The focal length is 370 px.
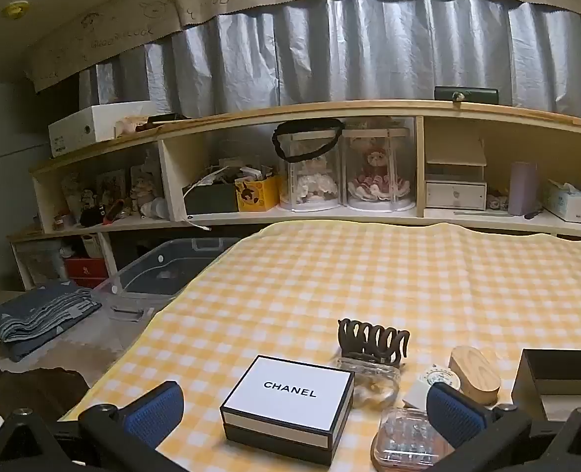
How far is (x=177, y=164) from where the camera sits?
105.9 cm

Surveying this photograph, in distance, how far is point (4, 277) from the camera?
1.72m

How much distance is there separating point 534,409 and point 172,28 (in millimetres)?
1455

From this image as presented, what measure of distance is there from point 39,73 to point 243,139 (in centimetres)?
118.3

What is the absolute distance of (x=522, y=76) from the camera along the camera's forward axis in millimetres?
907

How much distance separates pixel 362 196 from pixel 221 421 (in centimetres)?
72.4

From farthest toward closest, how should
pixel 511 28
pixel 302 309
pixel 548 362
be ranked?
pixel 511 28 → pixel 302 309 → pixel 548 362

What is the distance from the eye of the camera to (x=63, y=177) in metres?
1.30

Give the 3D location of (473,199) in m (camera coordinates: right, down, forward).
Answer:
(0.476, -0.112, 0.889)

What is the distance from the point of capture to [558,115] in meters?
0.66

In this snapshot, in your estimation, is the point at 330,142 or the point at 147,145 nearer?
the point at 330,142

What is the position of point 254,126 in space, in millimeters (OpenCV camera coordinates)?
(-117, -356, 1154)

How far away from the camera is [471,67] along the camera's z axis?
0.95 m

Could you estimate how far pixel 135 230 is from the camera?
1.18 metres

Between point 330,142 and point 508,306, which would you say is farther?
point 330,142

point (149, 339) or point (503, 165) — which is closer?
point (149, 339)

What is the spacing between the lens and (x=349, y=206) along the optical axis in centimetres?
98.7

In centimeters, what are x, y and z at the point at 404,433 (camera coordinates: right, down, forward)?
(11.4, 19.3, 31.6)

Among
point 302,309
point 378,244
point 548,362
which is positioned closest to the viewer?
point 548,362

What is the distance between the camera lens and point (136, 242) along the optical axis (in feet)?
3.97

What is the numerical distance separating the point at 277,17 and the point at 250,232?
0.75 m

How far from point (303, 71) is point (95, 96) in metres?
0.89

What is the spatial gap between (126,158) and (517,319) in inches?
54.78
